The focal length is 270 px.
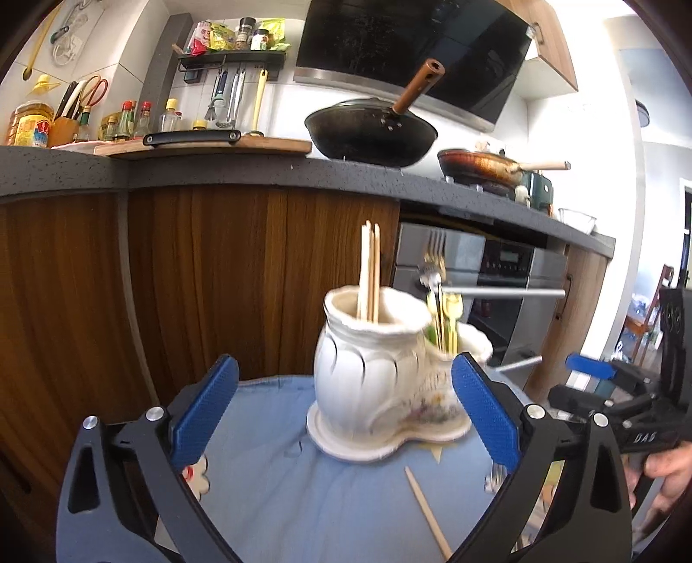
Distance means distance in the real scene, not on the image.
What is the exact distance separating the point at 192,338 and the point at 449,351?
41.0cm

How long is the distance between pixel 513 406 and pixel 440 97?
114.0cm

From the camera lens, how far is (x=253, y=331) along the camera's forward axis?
1.426 feet

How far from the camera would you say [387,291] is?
9.48 inches

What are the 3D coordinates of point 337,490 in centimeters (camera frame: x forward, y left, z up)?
(18.0, 0.5, -17.8)

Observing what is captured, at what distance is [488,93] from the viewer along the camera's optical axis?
0.786 meters

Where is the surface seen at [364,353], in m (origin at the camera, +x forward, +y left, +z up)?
(0.179, -0.015, -0.048)

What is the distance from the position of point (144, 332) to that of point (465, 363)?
51.0 cm

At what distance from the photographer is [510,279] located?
0.541 m

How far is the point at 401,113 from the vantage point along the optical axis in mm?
456

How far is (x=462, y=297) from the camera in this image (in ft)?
1.522

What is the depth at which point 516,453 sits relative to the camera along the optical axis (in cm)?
5.3

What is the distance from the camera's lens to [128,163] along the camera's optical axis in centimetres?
26.9

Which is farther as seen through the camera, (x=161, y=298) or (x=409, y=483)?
(x=161, y=298)

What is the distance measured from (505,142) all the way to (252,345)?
1407 millimetres

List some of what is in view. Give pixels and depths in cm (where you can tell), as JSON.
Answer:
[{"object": "pan", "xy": [480, 166], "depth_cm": 67.6}, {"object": "black wok", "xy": [372, 130], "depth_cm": 52.1}, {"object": "dark countertop", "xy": [216, 173], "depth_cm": 32.2}, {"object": "loose chopstick", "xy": [426, 516]}]

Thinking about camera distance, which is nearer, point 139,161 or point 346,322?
point 346,322
